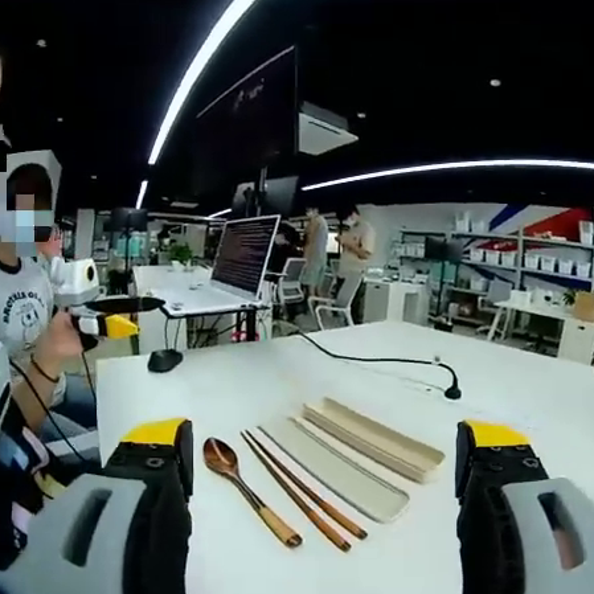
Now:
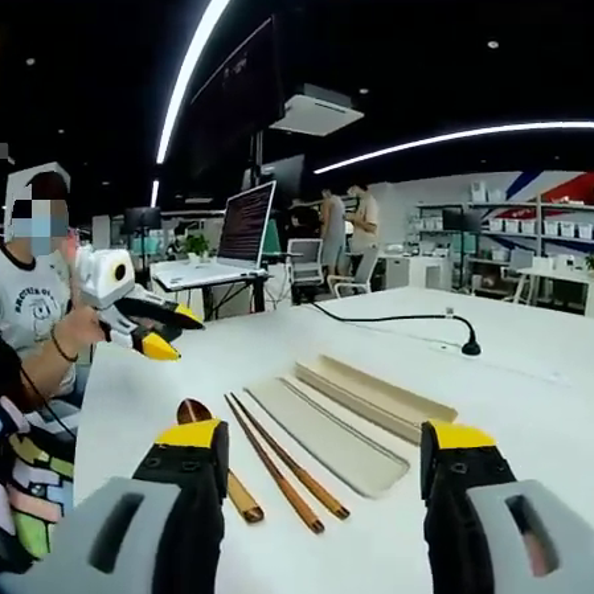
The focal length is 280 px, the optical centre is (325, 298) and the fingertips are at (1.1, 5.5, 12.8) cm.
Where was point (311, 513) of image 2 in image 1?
[339, 536]
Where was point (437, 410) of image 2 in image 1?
[427, 453]
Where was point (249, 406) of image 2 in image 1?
[266, 445]
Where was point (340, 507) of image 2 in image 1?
[359, 530]
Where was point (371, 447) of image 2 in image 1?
[376, 482]
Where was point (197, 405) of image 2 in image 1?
[221, 444]
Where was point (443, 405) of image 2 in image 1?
[432, 447]
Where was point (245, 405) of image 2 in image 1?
[262, 443]
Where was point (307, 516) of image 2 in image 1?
[336, 539]
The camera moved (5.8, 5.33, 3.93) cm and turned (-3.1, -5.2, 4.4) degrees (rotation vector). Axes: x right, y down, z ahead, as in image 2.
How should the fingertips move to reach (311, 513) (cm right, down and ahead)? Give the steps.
Same point in image 1: (339, 536)
Lens distortion: too large to triangulate
Depth: about 15.8 cm
Right of the camera: about -1.0 cm
Down from the camera: about 15.6 cm
From the fingertips = (right, down, depth) - fingertips = (-1.0, 15.6, 15.8) - (1.1, 5.5, 12.8) = (-2.1, 10.1, 3.0) cm
Between the fingers? no
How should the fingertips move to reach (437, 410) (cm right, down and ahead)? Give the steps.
Same point in image 1: (427, 453)
Lens distortion: too large to triangulate
Depth: about 27.0 cm
Right of the camera: about 12.2 cm
Down from the camera: about 12.3 cm
From the fingertips = (right, down, depth) - fingertips = (12.2, 12.3, 27.0) - (1.1, 5.5, 12.8) = (11.1, 6.8, 14.2) cm
Between the fingers? no
